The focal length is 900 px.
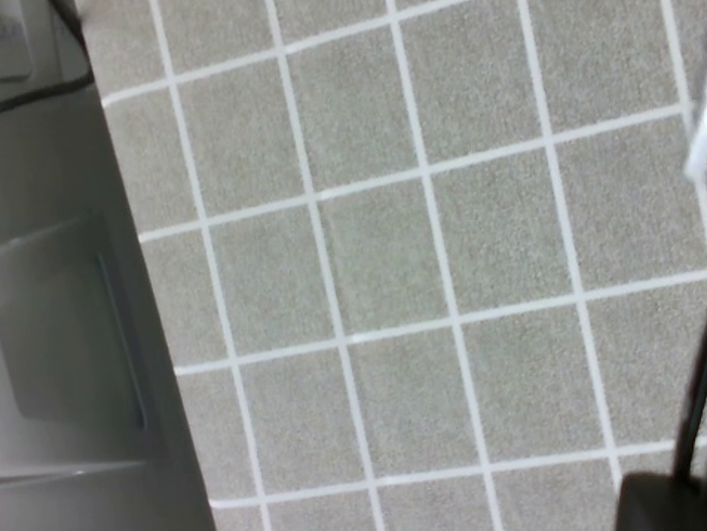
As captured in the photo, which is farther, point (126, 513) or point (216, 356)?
point (126, 513)

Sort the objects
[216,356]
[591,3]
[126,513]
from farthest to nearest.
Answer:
[126,513]
[216,356]
[591,3]

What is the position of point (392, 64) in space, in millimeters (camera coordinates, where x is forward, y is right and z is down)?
(285, 12, -63)

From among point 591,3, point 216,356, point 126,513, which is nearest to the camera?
point 591,3

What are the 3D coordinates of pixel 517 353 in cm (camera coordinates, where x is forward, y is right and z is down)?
(28.1, 5.2, 2.8)

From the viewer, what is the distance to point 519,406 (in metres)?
0.28

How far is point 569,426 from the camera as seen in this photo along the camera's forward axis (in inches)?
10.94

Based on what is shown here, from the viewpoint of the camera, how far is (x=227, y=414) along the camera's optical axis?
31.8 cm

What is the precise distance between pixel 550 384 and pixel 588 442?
0.02 m

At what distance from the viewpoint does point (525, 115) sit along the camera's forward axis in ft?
0.90

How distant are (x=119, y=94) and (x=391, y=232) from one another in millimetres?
109

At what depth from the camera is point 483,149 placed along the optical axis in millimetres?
279

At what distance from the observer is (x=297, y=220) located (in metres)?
0.30

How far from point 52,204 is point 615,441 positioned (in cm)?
36.6

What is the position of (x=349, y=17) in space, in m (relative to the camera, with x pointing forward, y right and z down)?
(0.288, -0.001, -0.078)

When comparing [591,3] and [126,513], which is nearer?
[591,3]

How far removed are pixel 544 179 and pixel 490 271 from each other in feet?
0.11

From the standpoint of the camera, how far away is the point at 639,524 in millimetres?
102

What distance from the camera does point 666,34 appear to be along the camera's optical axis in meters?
0.26

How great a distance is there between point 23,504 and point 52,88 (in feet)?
0.75

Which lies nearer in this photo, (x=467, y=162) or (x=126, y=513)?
(x=467, y=162)

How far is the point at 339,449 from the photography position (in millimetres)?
305

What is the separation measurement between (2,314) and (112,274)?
156mm
